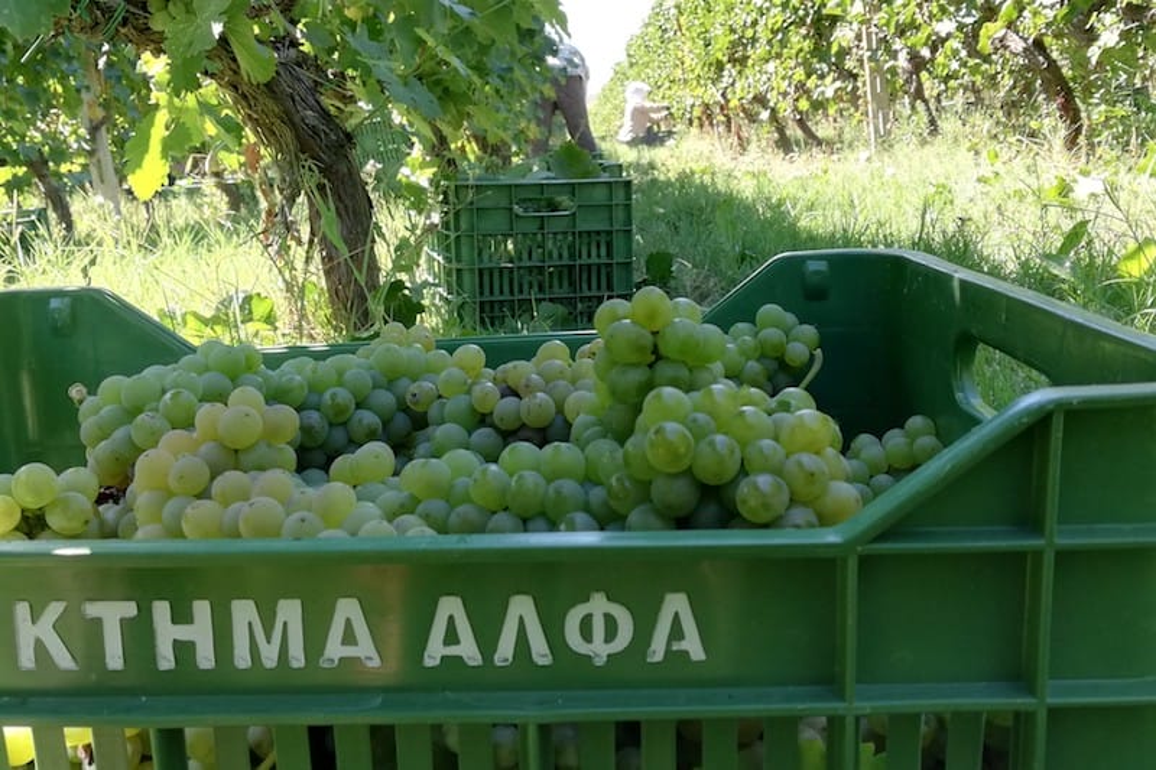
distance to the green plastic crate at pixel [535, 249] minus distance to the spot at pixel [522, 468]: 132 centimeters
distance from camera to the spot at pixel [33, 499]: 145 centimeters
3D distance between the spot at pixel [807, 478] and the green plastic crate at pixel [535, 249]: 143 centimeters
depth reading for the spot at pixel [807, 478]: 137 centimeters
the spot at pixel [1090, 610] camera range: 132 centimeters
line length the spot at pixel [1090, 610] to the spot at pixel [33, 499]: 87 centimeters
